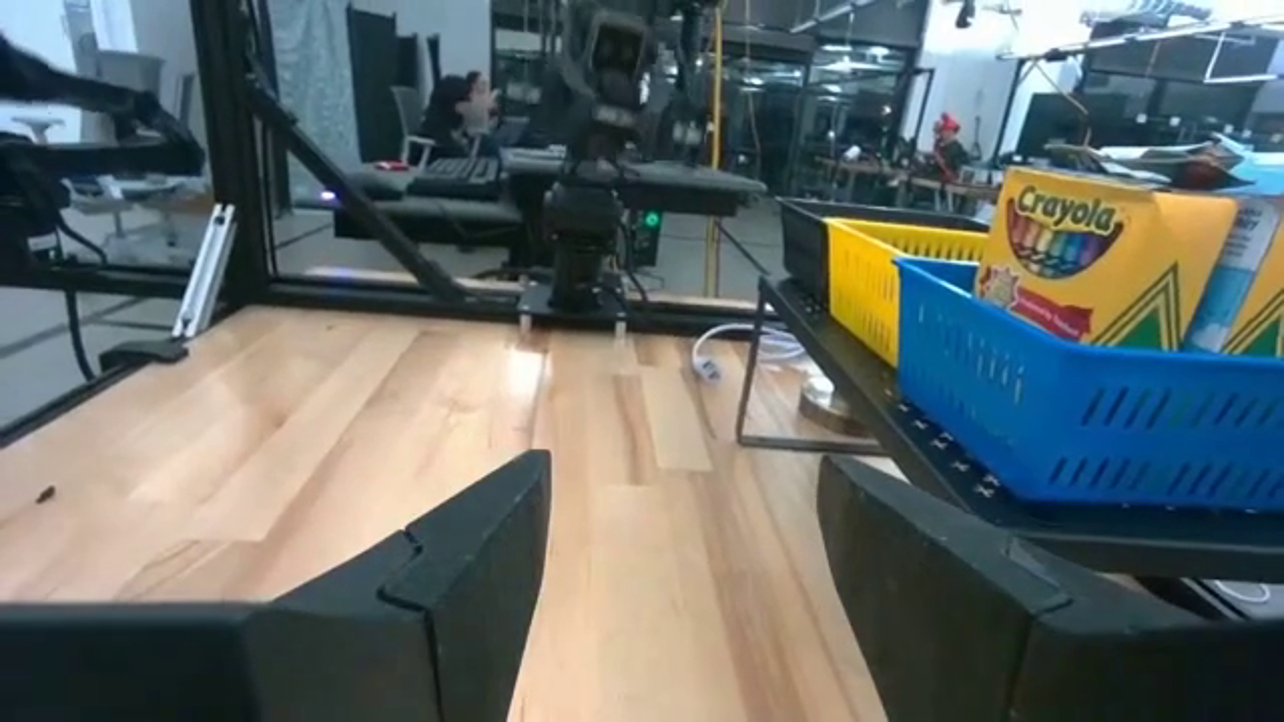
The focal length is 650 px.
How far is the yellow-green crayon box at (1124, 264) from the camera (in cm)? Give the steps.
Physical span ≈ 7.3 cm
Edge pixels: (987, 242), (1206, 278)
Span in pixels = sqrt((1206 - 987)^2 + (278 - 242)^2) = 222 px
Distance = focal length * physical span / span in pixels = 650 * 7.3 / 222 = 21.4 cm
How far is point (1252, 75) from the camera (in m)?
3.182
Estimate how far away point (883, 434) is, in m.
0.261
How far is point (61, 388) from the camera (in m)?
0.490
